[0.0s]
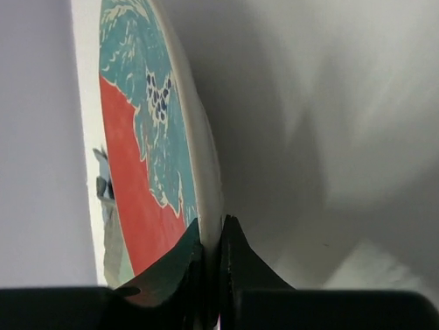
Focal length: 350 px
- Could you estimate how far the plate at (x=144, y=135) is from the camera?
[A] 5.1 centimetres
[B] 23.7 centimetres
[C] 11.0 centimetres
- [B] 23.7 centimetres
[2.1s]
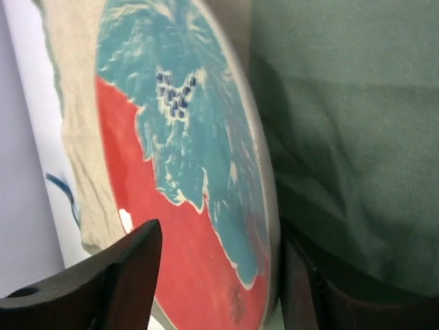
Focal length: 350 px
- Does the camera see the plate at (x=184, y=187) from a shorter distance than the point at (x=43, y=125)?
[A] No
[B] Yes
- [B] Yes
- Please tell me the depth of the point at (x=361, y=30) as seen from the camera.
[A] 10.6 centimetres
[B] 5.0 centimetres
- [A] 10.6 centimetres
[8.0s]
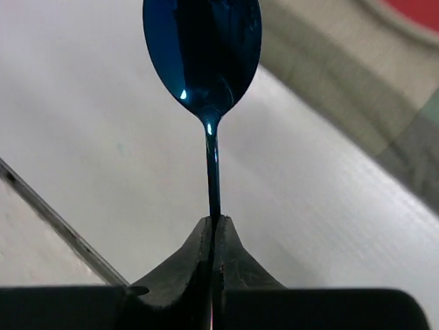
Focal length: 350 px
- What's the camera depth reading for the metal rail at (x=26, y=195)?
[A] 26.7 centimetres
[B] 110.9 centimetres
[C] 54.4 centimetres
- [A] 26.7 centimetres
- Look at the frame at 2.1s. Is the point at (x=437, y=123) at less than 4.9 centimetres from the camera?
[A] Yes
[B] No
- [B] No
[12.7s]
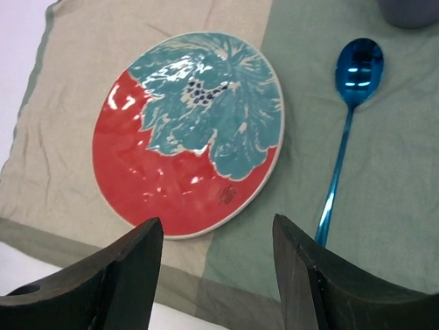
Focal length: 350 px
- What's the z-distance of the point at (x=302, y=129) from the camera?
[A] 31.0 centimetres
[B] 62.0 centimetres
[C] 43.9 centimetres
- [A] 31.0 centimetres
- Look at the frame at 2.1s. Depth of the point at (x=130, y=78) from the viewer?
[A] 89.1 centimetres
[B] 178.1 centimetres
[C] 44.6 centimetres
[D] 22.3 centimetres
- [D] 22.3 centimetres
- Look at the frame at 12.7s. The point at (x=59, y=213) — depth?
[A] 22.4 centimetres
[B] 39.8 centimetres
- [B] 39.8 centimetres
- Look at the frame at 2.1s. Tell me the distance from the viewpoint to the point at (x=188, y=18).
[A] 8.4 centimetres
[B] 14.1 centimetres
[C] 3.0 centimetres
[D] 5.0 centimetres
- [B] 14.1 centimetres
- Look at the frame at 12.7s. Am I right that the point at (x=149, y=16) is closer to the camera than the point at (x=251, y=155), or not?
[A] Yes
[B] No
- [B] No
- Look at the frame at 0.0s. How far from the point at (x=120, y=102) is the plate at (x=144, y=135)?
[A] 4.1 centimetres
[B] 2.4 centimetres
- [A] 4.1 centimetres
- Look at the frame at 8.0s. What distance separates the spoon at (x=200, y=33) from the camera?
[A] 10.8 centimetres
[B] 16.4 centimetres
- [A] 10.8 centimetres
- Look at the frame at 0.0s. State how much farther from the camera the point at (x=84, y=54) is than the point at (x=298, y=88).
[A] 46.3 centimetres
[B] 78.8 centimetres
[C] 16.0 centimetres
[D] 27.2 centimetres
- [D] 27.2 centimetres
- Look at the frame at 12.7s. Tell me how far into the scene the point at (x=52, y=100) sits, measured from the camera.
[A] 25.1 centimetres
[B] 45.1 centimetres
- [B] 45.1 centimetres
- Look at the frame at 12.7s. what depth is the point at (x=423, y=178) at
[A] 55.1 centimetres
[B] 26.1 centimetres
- [B] 26.1 centimetres
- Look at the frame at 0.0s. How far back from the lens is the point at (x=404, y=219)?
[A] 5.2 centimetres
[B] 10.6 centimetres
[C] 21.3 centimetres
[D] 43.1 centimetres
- [B] 10.6 centimetres
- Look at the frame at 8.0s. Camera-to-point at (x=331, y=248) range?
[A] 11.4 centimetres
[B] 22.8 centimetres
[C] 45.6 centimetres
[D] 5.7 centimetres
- [B] 22.8 centimetres
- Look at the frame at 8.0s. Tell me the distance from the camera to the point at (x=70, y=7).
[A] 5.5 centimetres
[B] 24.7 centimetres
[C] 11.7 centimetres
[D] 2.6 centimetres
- [B] 24.7 centimetres
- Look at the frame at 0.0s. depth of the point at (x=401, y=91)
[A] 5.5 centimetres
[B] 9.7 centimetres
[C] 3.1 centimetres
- [B] 9.7 centimetres
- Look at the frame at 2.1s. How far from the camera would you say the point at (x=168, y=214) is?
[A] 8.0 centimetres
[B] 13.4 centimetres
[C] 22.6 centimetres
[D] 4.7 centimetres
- [C] 22.6 centimetres
